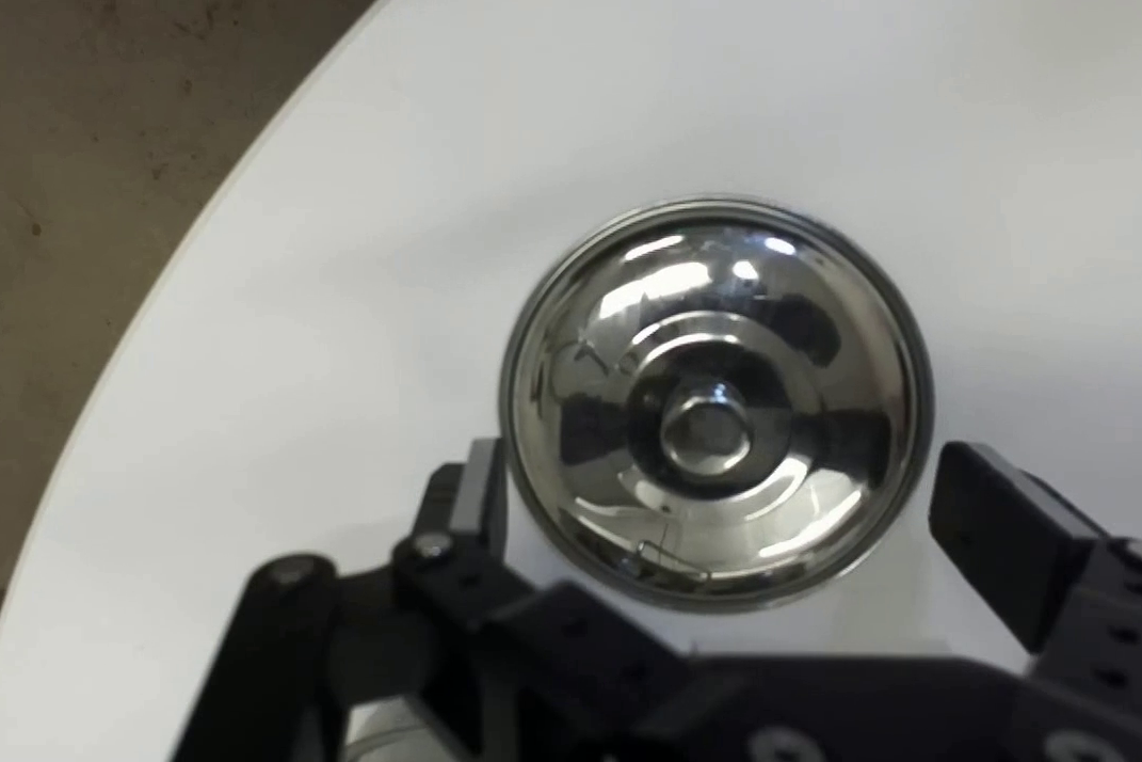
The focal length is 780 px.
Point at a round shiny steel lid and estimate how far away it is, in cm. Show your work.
Pixel: (719, 368)
Endpoints: (525, 308), (904, 498)
Apparent span = √((904 - 525)² + (498 - 308)²) = 424 px
Actual span ≈ 9.7 cm
Depth = focal length × actual span / apparent span = 780 × 9.7 / 424 = 17.8 cm
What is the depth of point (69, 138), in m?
1.027
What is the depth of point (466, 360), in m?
0.190
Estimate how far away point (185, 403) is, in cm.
20.4
